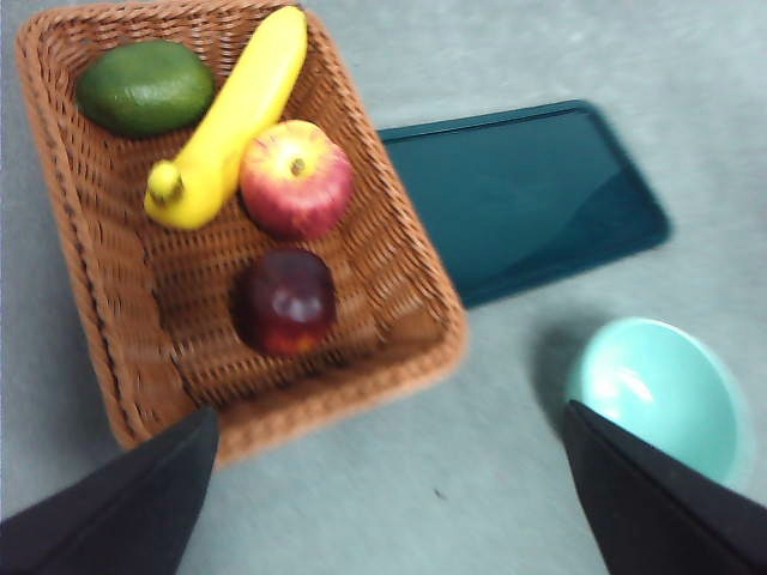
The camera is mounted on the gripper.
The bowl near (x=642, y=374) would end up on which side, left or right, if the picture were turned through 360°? right
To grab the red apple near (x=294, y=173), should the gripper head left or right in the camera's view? left
